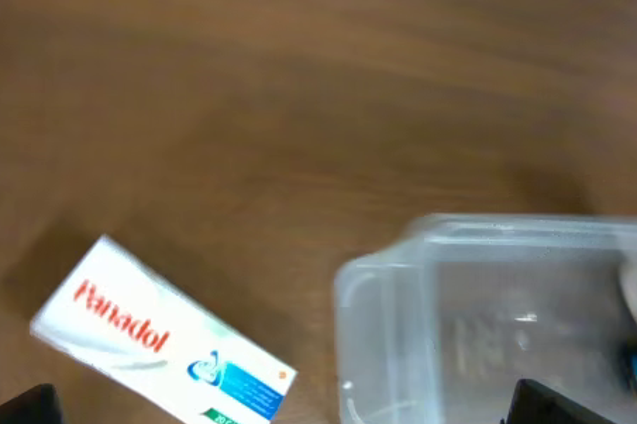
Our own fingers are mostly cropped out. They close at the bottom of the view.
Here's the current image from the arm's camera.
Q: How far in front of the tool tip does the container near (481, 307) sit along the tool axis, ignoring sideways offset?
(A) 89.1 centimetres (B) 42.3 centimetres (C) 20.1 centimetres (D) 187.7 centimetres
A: (C)
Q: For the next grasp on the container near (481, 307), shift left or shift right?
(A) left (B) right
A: (B)
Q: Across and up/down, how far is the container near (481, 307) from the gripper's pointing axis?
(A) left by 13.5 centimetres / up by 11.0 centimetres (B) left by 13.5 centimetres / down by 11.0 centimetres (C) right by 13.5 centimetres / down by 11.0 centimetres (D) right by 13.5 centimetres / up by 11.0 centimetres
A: (C)
